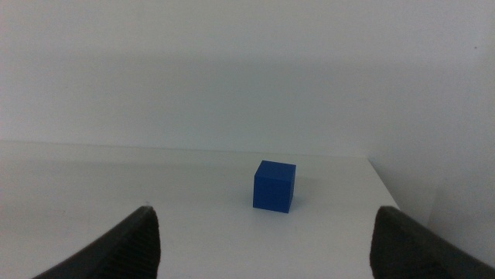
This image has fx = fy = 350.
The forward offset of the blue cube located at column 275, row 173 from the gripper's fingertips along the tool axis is 32.5 centimeters.
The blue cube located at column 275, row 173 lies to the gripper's right.
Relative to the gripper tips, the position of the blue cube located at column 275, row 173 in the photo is higher.
